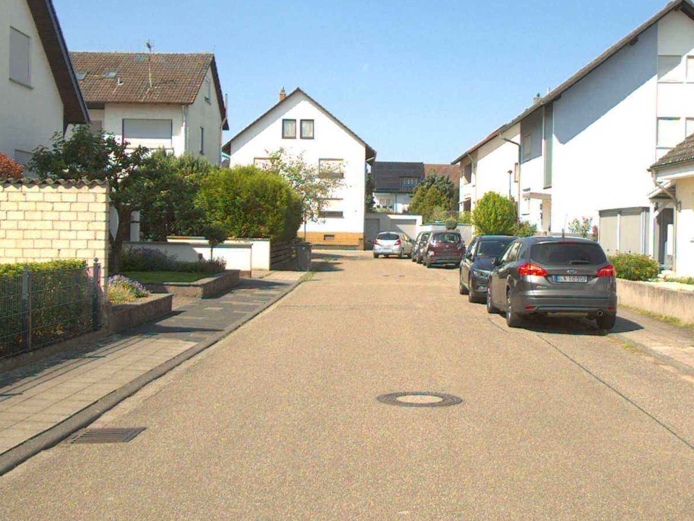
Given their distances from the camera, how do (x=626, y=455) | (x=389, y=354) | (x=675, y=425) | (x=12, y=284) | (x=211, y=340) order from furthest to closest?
(x=211, y=340)
(x=389, y=354)
(x=12, y=284)
(x=675, y=425)
(x=626, y=455)

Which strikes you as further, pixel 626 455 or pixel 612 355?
pixel 612 355

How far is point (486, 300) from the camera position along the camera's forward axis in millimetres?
21674

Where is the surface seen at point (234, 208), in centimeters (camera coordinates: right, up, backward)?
(-421, 185, -3484)

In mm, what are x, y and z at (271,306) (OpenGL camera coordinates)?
(-1577, -905, -19539)

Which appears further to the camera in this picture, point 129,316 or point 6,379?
point 129,316

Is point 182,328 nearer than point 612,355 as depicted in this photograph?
No

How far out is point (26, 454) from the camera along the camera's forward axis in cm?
661

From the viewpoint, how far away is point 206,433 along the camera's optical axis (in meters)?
7.29

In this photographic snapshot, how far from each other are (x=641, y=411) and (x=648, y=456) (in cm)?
185

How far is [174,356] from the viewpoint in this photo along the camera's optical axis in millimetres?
11442

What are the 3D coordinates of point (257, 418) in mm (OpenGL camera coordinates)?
(-750, -1257, -7866)

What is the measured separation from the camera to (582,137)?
42.1m

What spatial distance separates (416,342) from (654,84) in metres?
32.8

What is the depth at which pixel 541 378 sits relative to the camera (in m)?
10.0

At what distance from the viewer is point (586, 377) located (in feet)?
33.6

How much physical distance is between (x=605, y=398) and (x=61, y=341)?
702 centimetres

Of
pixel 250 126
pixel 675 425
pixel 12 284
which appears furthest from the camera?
pixel 250 126

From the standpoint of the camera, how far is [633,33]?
41011 mm

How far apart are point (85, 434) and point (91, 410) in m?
0.77

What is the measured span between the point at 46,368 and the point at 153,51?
38.7 meters

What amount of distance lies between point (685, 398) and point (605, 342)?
4.74m

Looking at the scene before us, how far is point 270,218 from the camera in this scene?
34.8 meters
